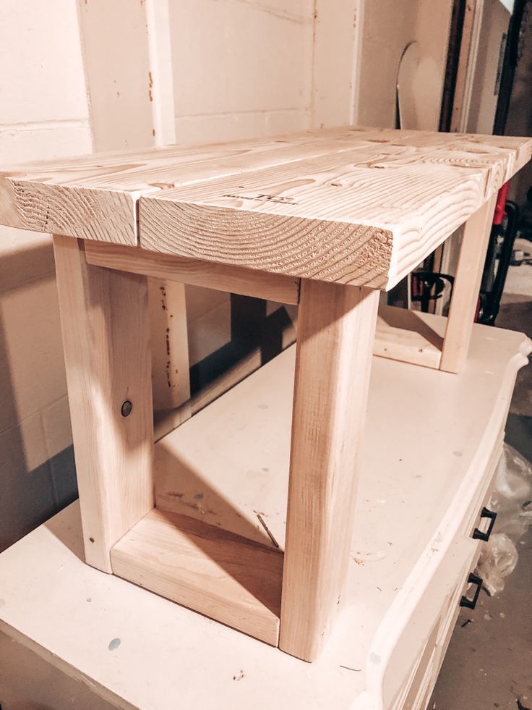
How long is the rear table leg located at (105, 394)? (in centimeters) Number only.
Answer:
36.0
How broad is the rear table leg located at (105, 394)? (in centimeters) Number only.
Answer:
8.5
